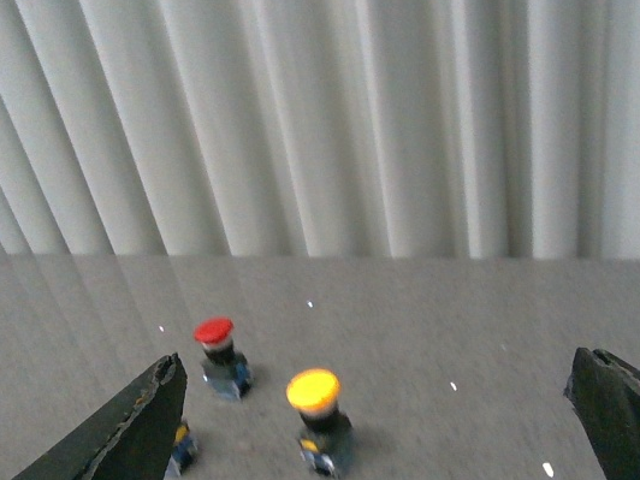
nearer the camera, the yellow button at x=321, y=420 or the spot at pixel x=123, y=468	The spot at pixel x=123, y=468
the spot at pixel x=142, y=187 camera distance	32.7 inches
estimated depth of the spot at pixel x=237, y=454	15.7 inches
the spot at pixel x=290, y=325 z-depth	22.7 inches
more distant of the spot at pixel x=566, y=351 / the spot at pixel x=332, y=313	The spot at pixel x=332, y=313
